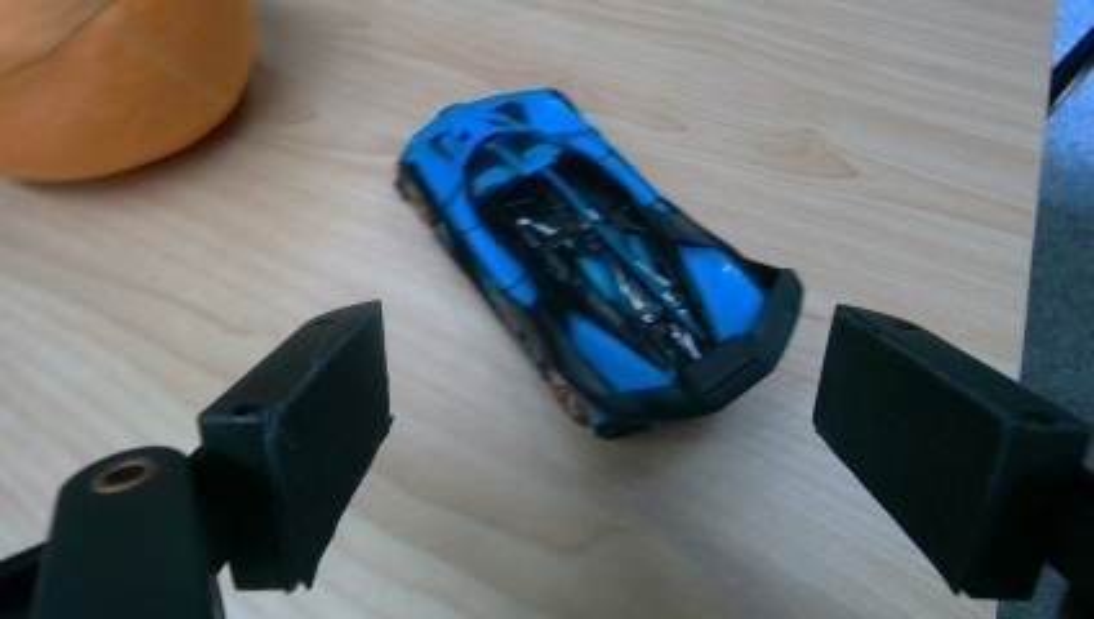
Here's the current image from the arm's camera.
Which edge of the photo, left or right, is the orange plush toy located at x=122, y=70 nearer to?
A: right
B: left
B
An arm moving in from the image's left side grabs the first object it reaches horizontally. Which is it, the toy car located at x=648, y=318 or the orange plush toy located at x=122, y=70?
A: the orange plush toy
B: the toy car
A
